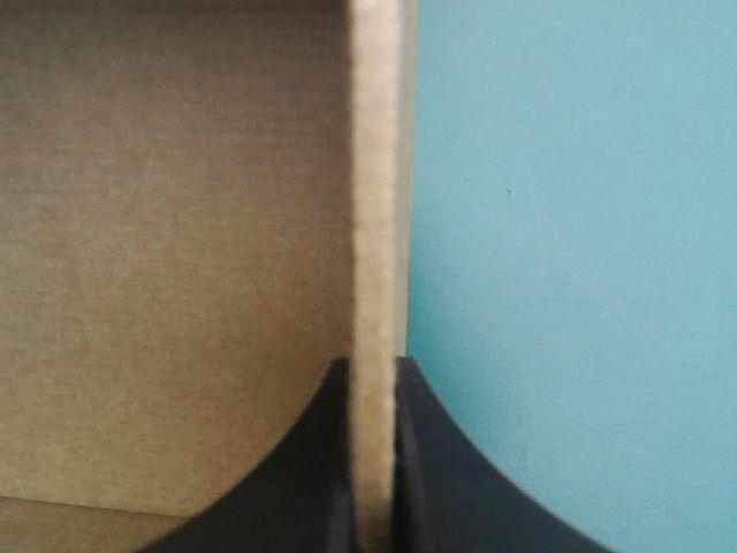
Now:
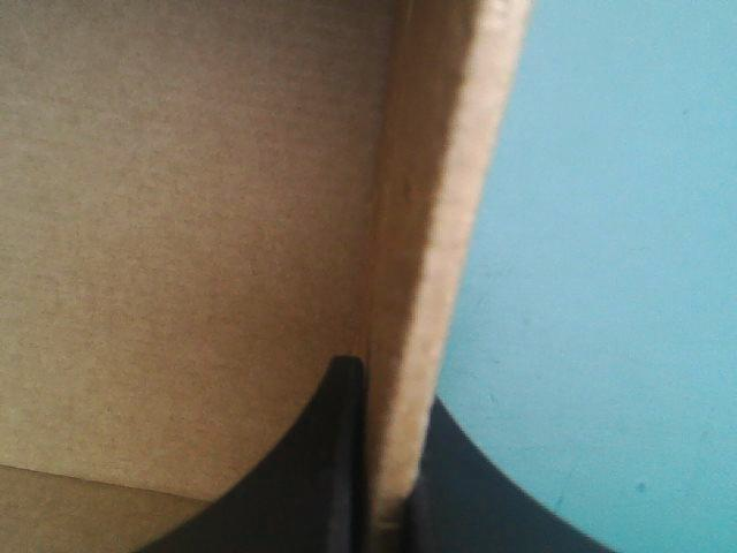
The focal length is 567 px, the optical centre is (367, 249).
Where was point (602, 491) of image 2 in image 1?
hidden
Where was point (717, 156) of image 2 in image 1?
[522, 227]
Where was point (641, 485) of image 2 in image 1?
hidden
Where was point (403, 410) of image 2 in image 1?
moved
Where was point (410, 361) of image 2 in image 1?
moved
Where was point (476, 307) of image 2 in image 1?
hidden
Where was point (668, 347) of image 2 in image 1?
[485, 376]
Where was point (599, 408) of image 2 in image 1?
hidden
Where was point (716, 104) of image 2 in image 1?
[521, 189]
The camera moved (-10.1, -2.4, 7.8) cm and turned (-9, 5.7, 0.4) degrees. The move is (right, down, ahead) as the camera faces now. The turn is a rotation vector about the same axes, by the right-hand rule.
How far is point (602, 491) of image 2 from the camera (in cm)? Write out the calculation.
Same point in image 1: hidden, so can't triangulate
Depth by eye ≈ 25.3 cm
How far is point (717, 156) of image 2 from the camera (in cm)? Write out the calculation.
Same point in image 1: (522, 227)
Lens distortion: small
Without the rotation = (522, 227) rotated by (9, -5.7, -0.4) degrees = (465, 137)
Shift in x = 465 − 717 = -252 px
Pixels from centre = 465 − 367 = 98 px
Depth = (focal length × move right − pixels from centre × move ahead) / shift = (567 × (-10.1) − 98 × 7.8) / (-252) = (-5726.7 − 764.4) / (-252) = -6491.1 / (-252) = 25.8 cm
